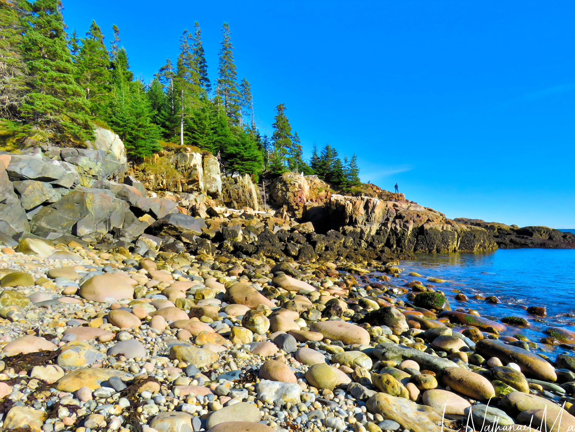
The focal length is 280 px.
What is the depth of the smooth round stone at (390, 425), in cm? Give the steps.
Opposite edges: (378, 423), (399, 427)
Actual size ≈ 21.1 cm
Size in pixels = √((399 - 378)² + (427 - 423)²) = 21 px
Distance = focal length × actual size / size in pixels = 280 × 21.1 / 21 = 281.3 cm
